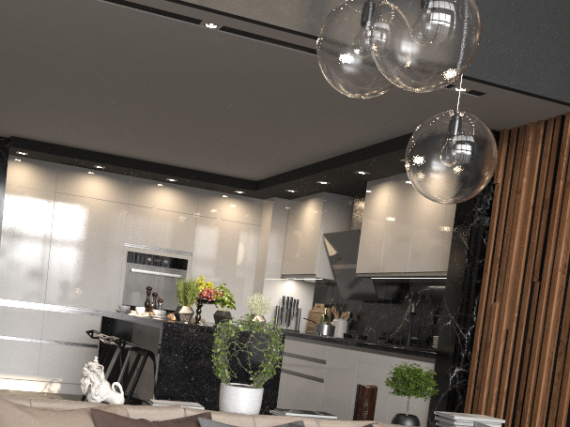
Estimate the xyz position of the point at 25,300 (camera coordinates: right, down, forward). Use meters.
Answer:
(-2.59, 0.86, 8.16)

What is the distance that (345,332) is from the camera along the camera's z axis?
26.5ft

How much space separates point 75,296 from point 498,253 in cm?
461

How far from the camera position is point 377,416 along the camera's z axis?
6196mm

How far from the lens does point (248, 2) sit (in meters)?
4.17

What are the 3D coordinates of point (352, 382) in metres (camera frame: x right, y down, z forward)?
(0.56, 1.37, 6.66)

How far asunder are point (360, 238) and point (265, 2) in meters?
3.58

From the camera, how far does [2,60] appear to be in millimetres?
5366

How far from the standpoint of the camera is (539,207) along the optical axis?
16.9ft

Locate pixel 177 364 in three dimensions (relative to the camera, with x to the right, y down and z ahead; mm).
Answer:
(-727, 1012, 5498)

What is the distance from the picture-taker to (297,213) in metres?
8.77

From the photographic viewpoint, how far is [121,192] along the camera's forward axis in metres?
8.62

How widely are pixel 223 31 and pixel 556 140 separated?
2.11m

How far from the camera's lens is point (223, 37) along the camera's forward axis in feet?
14.6

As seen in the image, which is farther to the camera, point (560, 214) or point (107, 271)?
point (107, 271)

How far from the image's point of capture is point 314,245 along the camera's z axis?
825cm

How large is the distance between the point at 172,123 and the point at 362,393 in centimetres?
312

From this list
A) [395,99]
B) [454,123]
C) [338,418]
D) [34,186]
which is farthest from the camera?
[34,186]

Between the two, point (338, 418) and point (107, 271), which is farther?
point (107, 271)

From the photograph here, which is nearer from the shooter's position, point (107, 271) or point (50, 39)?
point (50, 39)

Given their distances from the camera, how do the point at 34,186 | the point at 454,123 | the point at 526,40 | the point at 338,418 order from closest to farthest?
1. the point at 454,123
2. the point at 526,40
3. the point at 338,418
4. the point at 34,186

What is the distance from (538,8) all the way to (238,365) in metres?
2.85

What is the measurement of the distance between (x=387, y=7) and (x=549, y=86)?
3252mm
